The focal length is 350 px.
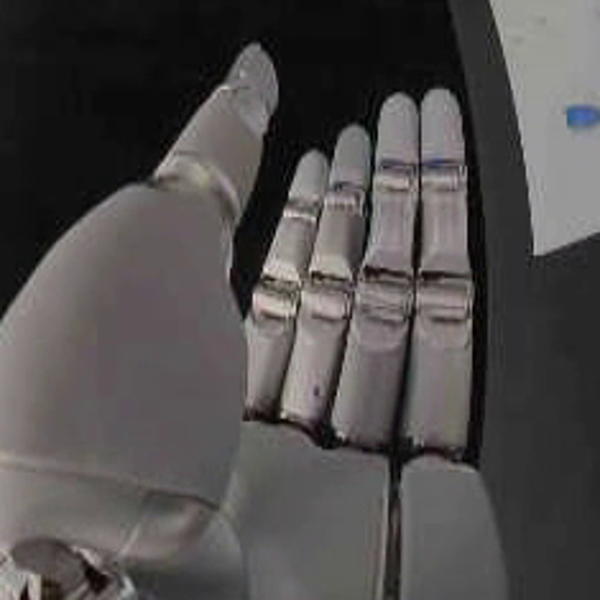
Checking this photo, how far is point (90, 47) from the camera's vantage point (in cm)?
70.9

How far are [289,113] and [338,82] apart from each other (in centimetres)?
11.3

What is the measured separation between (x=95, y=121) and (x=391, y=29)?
0.71 metres

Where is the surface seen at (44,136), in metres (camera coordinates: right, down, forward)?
(-0.660, -0.331, 0.704)

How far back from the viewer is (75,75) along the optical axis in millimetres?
708

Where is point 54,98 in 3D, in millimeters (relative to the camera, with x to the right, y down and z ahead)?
(-644, -423, 708)

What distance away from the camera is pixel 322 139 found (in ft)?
2.12

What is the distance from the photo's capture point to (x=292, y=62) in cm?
66.7

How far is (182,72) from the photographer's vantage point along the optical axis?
0.69 metres

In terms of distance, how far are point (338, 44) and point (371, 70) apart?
8.7 centimetres

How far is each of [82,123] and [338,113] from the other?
0.61 meters

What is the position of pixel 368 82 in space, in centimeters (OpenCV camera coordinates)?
(15.0, -33.2, 64.1)

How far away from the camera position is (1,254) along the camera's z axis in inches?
27.30

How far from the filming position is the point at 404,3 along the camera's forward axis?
2.100 ft

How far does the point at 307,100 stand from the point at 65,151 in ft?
1.97

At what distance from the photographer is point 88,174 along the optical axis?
2.260 ft

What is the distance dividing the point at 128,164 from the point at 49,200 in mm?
240

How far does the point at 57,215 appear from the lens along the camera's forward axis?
688 millimetres
